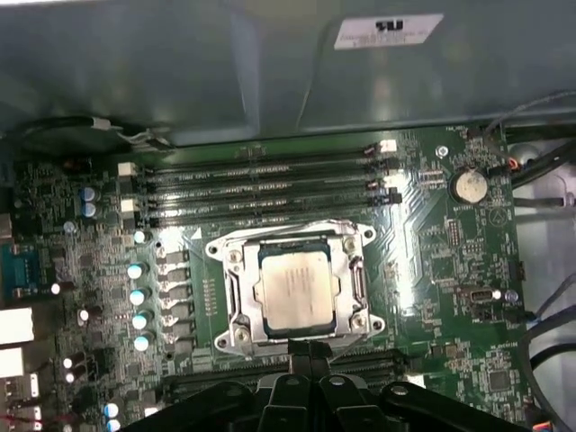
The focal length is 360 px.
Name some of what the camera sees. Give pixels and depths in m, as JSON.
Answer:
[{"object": "socket", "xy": [236, 297], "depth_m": 0.211}, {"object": "seated cpu", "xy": [297, 290], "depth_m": 0.210}]

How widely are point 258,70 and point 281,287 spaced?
12.4 cm

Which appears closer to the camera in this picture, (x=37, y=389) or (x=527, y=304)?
(x=37, y=389)

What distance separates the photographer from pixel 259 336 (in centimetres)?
20.9

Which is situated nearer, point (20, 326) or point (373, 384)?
point (20, 326)

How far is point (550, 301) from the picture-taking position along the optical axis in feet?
0.615

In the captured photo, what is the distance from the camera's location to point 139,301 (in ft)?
0.669

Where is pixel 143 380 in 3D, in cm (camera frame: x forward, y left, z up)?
(21.1, 8.5, -9.5)

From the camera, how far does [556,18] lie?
0.362 feet

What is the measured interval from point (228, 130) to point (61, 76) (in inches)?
3.64

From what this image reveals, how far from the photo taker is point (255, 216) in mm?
216

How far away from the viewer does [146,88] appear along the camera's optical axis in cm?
13.9

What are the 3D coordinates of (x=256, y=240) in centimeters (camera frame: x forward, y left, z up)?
(21.3, 1.8, -1.2)

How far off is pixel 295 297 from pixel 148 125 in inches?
4.89

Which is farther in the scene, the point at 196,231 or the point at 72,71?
the point at 196,231

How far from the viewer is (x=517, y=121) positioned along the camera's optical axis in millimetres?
233

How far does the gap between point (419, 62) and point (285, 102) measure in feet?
0.193

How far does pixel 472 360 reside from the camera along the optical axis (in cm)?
22.3
